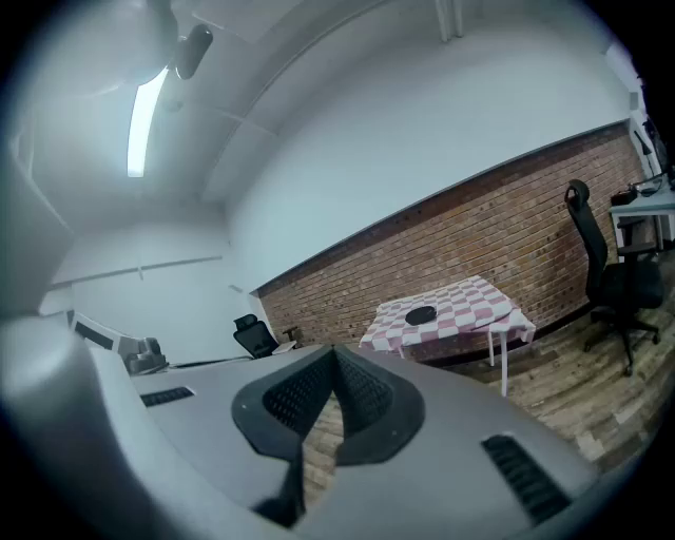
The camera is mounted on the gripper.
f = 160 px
What's the distance between the spot at pixel <295, 210> and the spot at pixel <226, 154> (m)? Round it. Leave out the unit.
Answer:
1.4
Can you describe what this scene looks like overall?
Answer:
This is a wide, fisheye view of an indoor room with a wood-look floor, pale upper walls and brick along the lower wall. A table with a checkered covering stands against the brick, and there are dark office chairs on either side of the room. The gripper's black jaws and a grey body fill the lower part of the view.
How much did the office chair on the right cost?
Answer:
Can't tell from the photo.
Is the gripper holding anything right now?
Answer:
No, there is nothing visible between its jaws.
Need depth of the spot at pixel <423, 235> from the camera. Use m. Round it. Leave out the unit.
Answer:
1.2
